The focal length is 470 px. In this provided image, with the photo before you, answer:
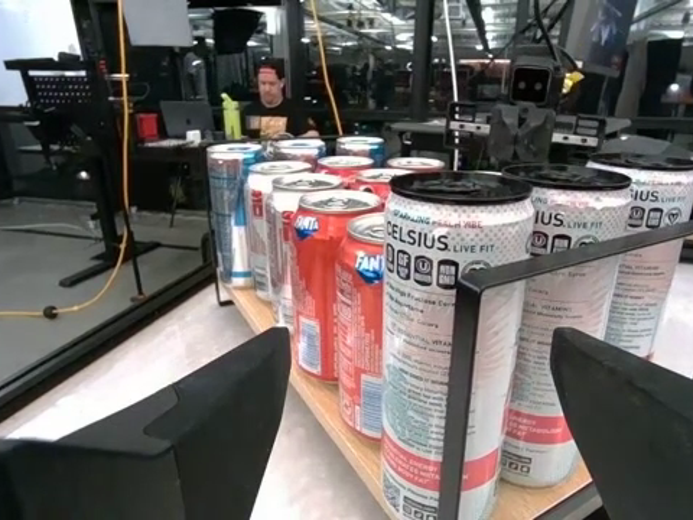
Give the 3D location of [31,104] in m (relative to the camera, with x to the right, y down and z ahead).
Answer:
(-1.368, -0.675, 2.110)

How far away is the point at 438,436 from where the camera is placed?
18.7cm

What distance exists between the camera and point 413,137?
109.6 cm

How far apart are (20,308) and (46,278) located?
0.38 meters

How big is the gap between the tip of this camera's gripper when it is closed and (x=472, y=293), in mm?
44

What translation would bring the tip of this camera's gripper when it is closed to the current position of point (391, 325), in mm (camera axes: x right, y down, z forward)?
(1, 6, 77)

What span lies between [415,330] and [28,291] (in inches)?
116.17

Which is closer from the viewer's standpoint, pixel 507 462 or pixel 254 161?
pixel 507 462

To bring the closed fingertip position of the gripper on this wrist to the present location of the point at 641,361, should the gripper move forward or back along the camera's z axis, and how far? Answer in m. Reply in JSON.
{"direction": "back", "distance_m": 0.028}

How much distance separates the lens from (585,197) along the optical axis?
178 mm

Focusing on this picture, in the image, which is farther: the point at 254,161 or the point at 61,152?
the point at 61,152

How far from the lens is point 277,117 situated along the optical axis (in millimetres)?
2656

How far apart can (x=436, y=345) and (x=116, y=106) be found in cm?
223.8

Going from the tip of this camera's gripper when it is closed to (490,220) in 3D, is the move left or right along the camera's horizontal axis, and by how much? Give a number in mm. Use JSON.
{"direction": "right", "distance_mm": 31}

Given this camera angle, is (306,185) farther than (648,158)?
Yes

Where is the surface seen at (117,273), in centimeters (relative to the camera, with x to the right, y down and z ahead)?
(-131.2, 8.1, 276.5)

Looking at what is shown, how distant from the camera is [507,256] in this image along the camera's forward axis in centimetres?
15.9

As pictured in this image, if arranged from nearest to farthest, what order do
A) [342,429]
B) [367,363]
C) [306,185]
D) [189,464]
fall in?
[189,464]
[367,363]
[342,429]
[306,185]

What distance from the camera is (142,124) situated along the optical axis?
2265 mm

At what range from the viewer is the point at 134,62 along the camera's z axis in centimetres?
265.9

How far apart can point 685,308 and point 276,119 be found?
240.8 cm

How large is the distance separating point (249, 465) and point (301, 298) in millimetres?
224

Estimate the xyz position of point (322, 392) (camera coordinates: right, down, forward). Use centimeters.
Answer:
(-1.5, 8.8, 31.1)

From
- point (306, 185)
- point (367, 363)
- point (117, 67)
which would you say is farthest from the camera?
point (117, 67)

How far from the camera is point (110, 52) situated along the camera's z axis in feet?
6.66

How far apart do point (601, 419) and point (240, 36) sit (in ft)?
11.93

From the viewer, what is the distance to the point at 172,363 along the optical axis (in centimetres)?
42.3
